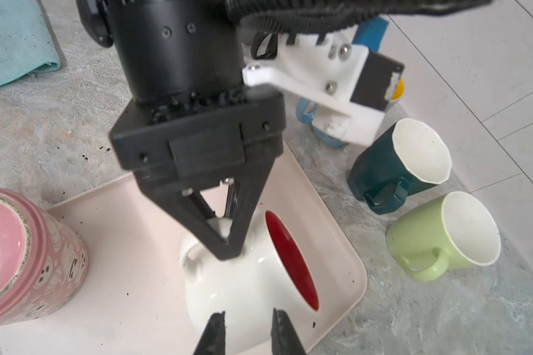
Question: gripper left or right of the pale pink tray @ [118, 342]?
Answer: right

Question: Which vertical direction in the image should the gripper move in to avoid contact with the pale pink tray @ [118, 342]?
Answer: up

